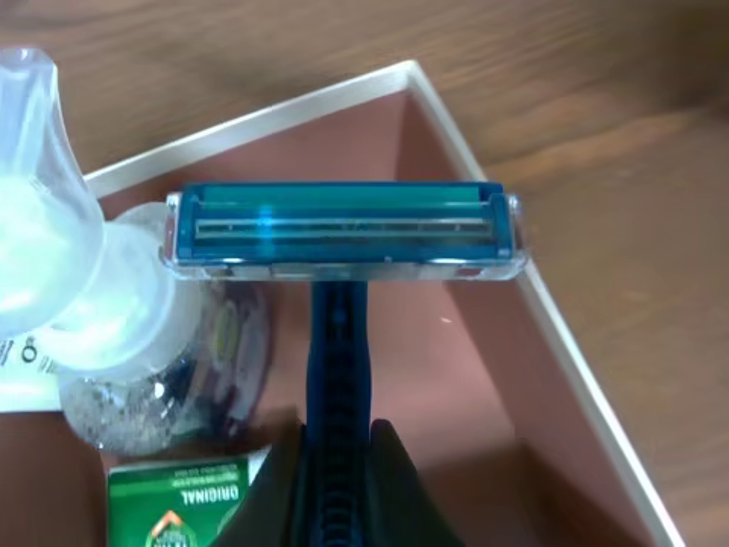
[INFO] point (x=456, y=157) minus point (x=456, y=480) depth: -4.7 centimetres
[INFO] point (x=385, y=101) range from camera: 19.5 centimetres
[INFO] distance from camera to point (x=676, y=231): 26.5 centimetres
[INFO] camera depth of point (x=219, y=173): 19.8 centimetres
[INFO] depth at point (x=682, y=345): 24.7 centimetres
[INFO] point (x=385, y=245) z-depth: 7.7 centimetres
